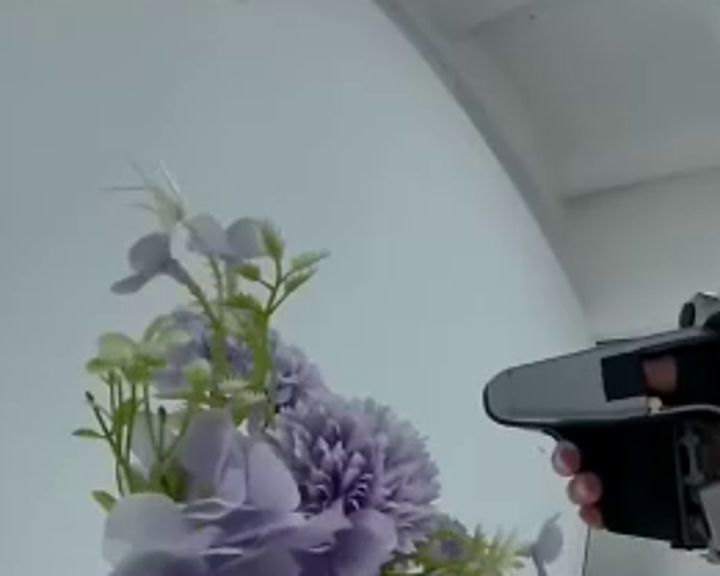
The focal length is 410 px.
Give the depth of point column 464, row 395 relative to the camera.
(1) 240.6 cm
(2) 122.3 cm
2
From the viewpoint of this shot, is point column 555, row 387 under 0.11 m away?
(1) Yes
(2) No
2
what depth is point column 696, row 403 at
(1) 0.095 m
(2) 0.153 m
2
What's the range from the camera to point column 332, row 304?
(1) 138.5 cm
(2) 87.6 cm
2
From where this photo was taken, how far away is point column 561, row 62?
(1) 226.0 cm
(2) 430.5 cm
1
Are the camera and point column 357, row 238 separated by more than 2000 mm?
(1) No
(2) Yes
1
